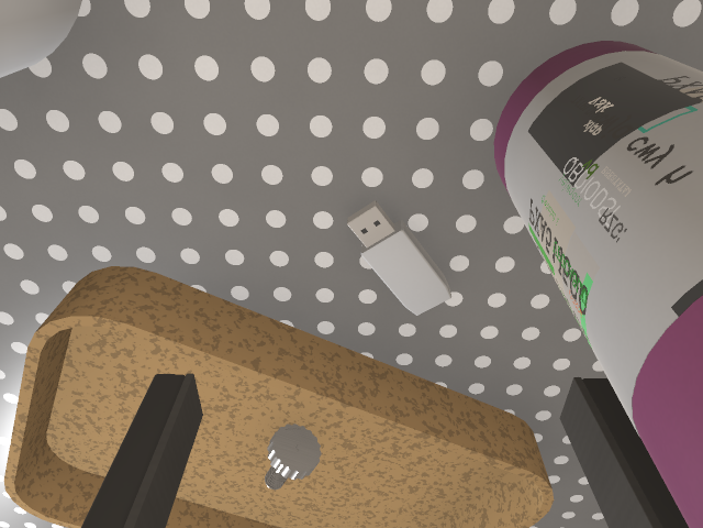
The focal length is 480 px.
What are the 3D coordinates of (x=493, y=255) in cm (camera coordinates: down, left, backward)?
(-0.3, -5.2, -17.7)

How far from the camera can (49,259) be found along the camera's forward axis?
0.184 meters

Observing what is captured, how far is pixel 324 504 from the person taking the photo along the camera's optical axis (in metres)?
0.268

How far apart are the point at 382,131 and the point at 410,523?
22.7 centimetres

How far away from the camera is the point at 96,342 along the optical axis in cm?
20.4

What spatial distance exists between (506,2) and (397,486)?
227 mm

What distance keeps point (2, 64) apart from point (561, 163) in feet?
0.443

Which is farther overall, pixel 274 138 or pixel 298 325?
pixel 298 325

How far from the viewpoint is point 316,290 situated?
18.9cm

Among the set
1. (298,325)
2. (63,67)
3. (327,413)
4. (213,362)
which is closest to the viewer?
(63,67)

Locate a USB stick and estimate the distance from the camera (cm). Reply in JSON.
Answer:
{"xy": [399, 260], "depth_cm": 17.0}

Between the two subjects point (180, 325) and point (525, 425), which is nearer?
point (180, 325)

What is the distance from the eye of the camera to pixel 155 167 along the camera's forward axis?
16.2 cm

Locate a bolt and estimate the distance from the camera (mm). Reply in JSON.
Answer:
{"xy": [291, 454], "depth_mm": 216}

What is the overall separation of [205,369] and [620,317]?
0.574ft

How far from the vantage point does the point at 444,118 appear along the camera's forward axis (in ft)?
0.491

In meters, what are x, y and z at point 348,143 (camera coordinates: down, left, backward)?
(-0.039, 0.001, -0.155)

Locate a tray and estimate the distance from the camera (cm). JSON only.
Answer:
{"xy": [243, 414], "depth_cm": 22.7}

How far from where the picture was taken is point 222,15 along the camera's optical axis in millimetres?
135

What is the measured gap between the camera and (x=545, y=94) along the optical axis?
0.127m
